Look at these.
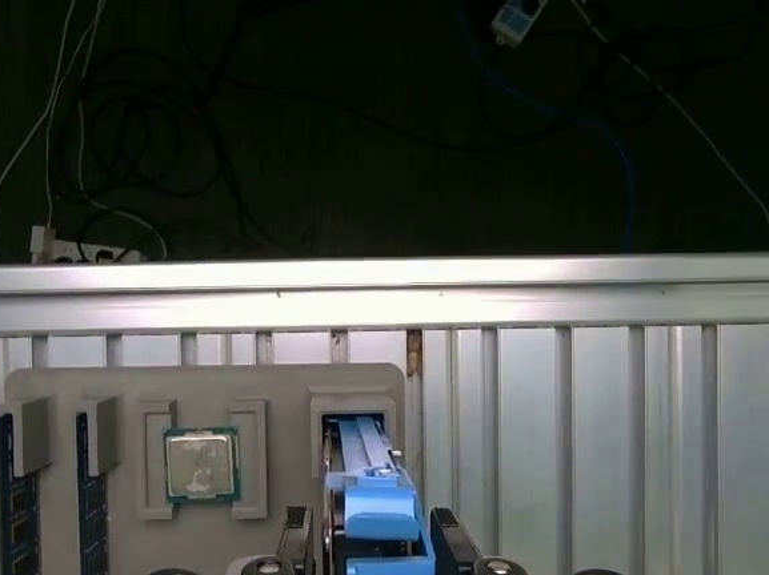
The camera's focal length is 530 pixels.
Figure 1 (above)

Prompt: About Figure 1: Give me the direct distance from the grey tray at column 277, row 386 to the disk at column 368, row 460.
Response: 11.2 cm.

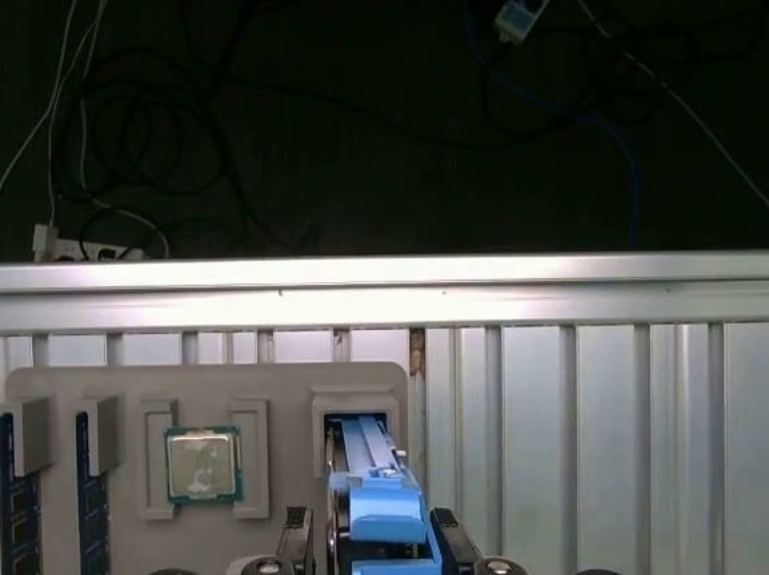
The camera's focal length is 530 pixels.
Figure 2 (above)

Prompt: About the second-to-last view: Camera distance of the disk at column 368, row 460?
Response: 16.6 cm.

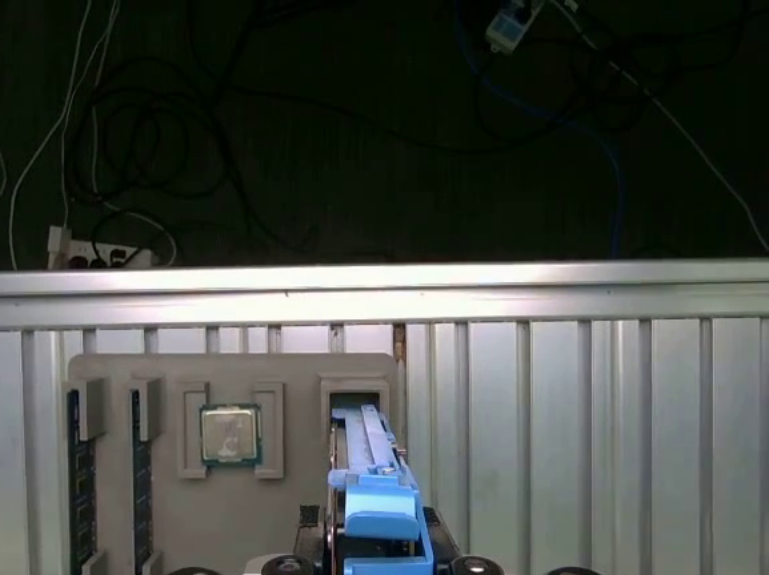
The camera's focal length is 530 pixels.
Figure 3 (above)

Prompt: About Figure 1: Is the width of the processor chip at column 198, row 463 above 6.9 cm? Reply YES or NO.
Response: NO.

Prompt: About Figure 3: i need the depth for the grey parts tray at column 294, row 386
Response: 33.0 cm.

